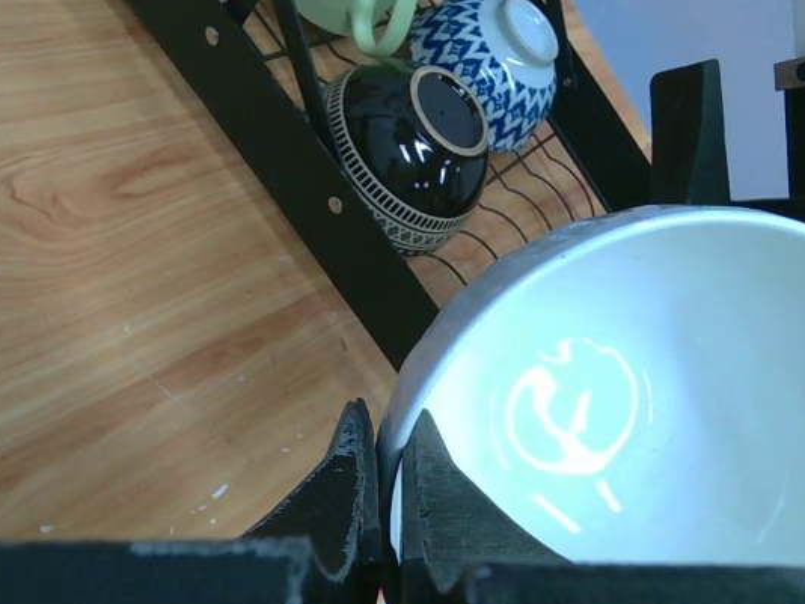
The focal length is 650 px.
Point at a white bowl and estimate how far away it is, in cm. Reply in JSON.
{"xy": [677, 378], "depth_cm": 16.3}
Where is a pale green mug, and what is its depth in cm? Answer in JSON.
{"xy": [336, 6], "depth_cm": 37.1}
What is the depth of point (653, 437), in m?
0.168
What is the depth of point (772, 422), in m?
0.154
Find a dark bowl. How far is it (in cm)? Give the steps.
Position in the image: (407, 119)
Edges: (369, 64), (463, 221)
Apparent span = sqrt((463 - 369)^2 + (221 - 64)^2) = 183 px
True span ≈ 9.5 cm
Depth = focal length * true span / apparent span = 650 * 9.5 / 183 = 33.7 cm
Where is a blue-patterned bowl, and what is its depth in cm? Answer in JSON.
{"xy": [483, 36], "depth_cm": 41.4}
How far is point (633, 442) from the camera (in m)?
0.169
